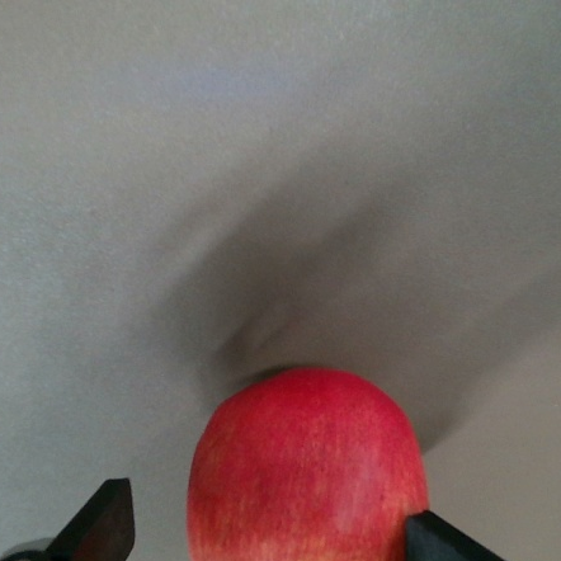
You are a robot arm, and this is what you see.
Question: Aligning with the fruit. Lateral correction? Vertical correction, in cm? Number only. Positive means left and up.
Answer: [-1.0, +1.8]

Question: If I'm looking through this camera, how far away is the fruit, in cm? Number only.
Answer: 12.9

